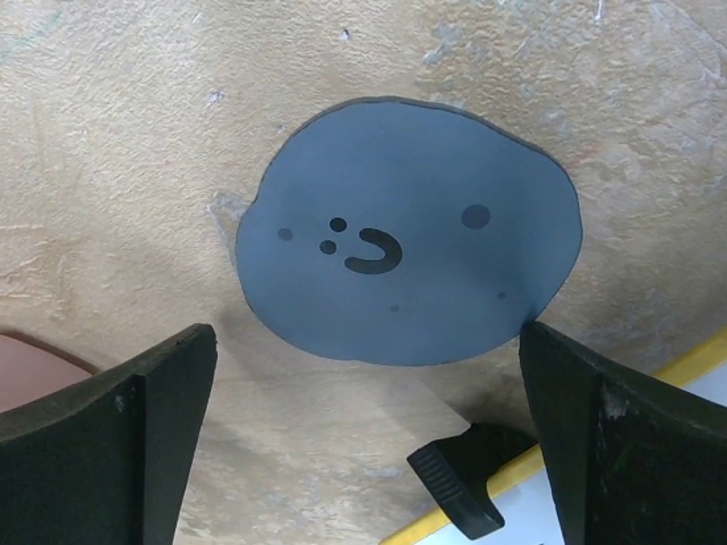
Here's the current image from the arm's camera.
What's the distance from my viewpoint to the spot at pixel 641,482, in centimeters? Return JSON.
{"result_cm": 8.2}
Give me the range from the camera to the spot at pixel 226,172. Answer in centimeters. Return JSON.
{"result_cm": 12.5}
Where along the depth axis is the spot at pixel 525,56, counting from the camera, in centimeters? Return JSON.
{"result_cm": 10.4}
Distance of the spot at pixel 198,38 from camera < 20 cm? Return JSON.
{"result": true}
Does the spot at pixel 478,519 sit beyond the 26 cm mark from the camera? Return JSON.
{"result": false}
